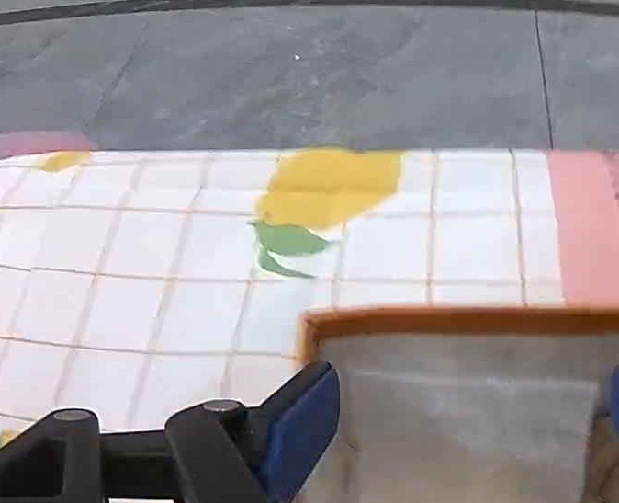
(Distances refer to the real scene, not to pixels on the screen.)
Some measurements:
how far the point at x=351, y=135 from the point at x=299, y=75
~19.1 cm
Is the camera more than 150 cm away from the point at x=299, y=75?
no
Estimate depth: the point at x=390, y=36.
~122.5 cm
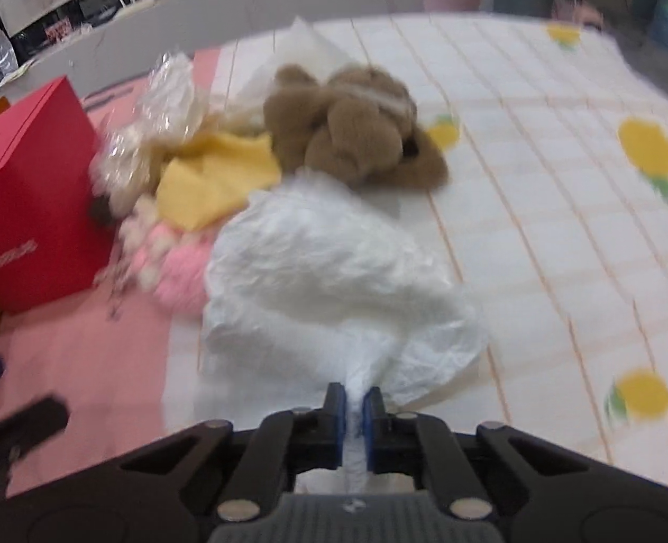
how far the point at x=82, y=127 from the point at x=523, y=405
~33.7 cm
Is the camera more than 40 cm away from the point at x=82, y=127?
no
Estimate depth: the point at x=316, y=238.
~13.8 cm
